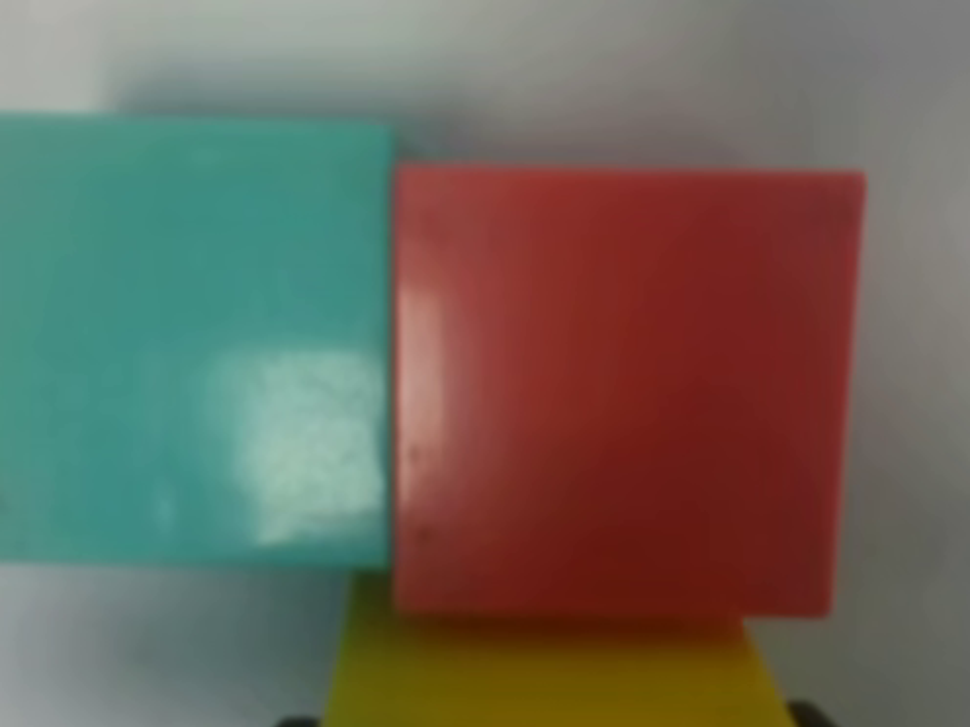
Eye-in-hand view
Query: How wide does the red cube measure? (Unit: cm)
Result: Probably around 4.0 cm.
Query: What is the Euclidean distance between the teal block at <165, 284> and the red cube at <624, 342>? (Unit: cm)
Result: Somewhere around 4.1 cm.
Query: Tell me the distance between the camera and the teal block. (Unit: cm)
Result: The teal block sits about 10.5 cm away.
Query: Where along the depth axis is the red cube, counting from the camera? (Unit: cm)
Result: 10.4 cm.
